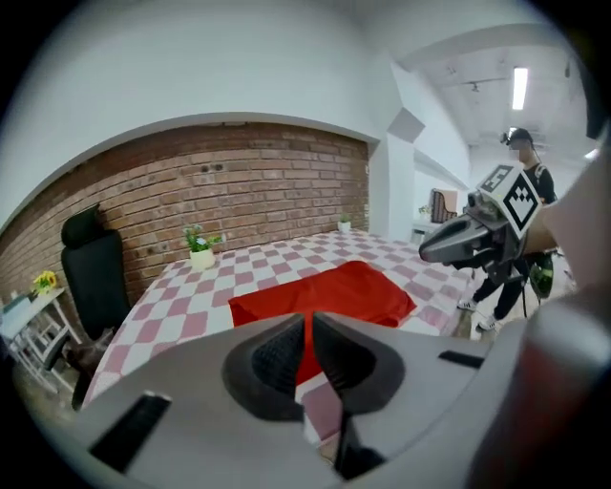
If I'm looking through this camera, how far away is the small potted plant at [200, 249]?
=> 20.5 in
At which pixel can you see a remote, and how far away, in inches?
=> This photo doesn't show any remote.
